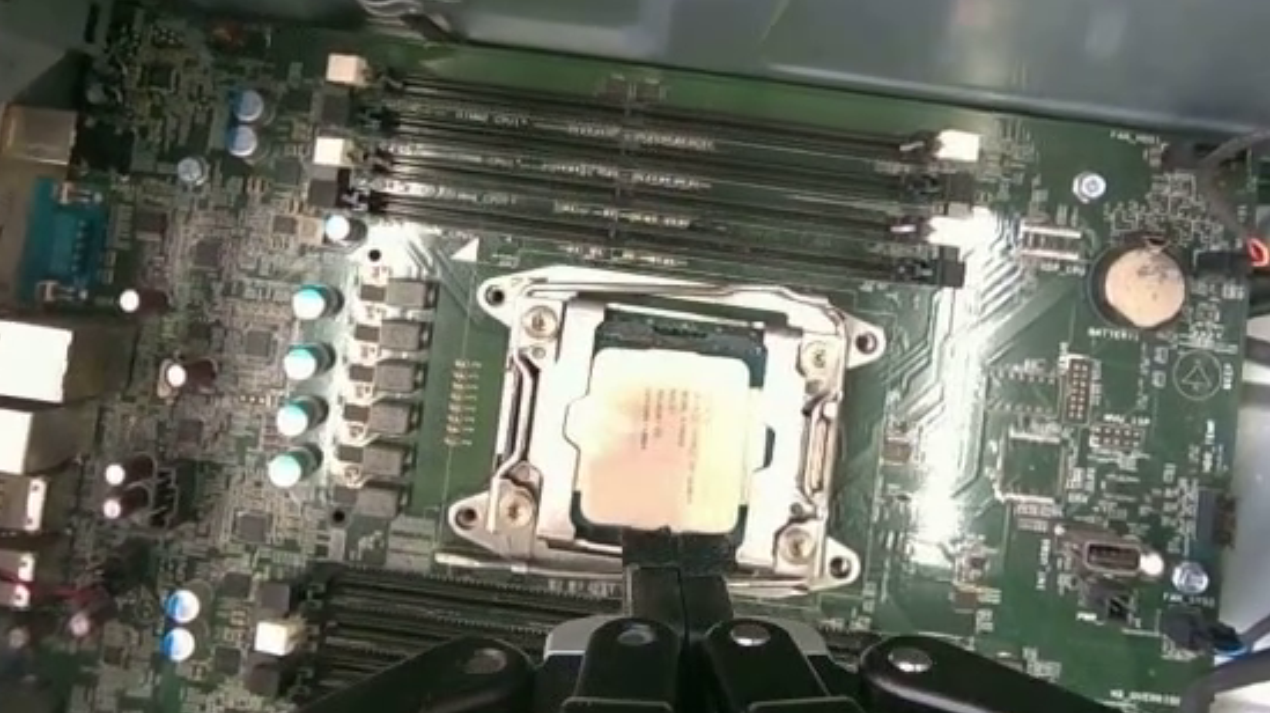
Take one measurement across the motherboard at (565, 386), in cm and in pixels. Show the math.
Physical size ~ 28.9 cm
Endpoints: (123, 386), (1238, 386)
Size in the image = 1238 - 123 = 1115 px
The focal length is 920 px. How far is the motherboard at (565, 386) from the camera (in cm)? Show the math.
Distance = focal length * physical size / size in the image = 920 * 28.9 / 1115 = 23.8 cm
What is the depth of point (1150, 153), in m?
0.237
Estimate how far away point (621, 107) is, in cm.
23.7
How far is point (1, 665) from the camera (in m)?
0.224
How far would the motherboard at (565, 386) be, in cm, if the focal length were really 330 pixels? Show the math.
Distance = focal length * physical size / size in the image = 330 * 28.9 / 1115 = 8.6 cm
